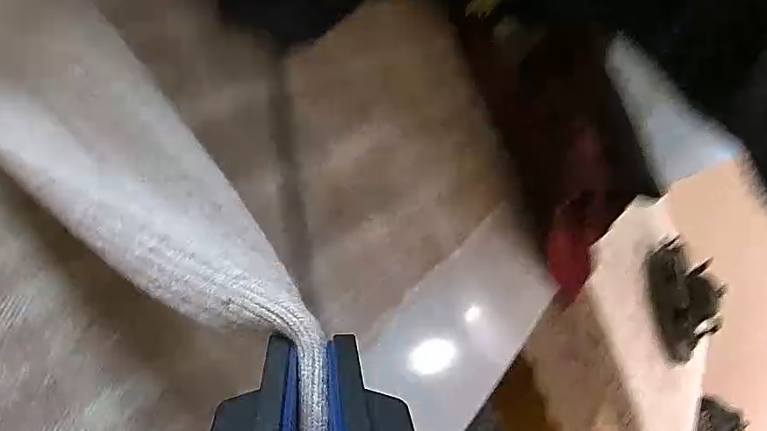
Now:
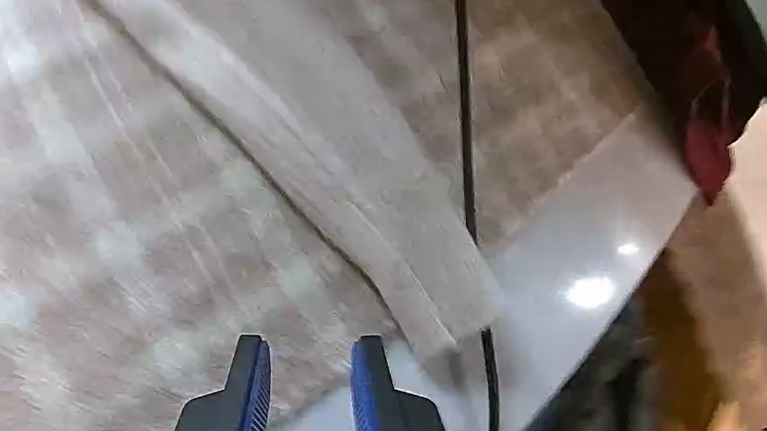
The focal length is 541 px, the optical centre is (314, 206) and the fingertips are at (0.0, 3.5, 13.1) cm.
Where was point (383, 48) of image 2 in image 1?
[227, 138]
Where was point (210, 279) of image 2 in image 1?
[2, 411]
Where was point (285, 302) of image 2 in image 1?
out of view
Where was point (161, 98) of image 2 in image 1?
out of view
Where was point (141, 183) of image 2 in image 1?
out of view
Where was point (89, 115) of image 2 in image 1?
out of view
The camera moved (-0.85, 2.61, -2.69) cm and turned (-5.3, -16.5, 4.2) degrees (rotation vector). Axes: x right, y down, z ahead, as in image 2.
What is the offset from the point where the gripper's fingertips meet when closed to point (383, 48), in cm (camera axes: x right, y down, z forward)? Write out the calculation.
Match in image 1: (227, 138)
Lens distortion: too large to triangulate
Estimated depth ≈ 24.0 cm
Right of the camera ≈ 3.2 cm
Down from the camera ≈ -7.2 cm
From the fingertips = (right, down, depth) − fingertips = (3.2, -7.2, 24.0) − (0.0, 3.5, 13.1) = (3.2, -10.7, 10.9) cm
Between the fingers? no
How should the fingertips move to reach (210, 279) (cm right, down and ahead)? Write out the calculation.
Match in image 1: (2, 411)
Lens distortion: too large to triangulate
Estimated depth ≈ 17.8 cm
Right of the camera = (x − centre x) × depth ÷ focal length = (210 − 314) × 17.8 ÷ 541 = -3.4 cm
Down from the camera = (y − centre y) × depth ÷ focal length = (279 − 206) × 17.8 ÷ 541 = 2.4 cm
From the fingertips = (right, down, depth) − fingertips = (-3.4, 2.4, 17.8) − (0.0, 3.5, 13.1) = (-3.4, -1.1, 4.7) cm
Between the fingers? no
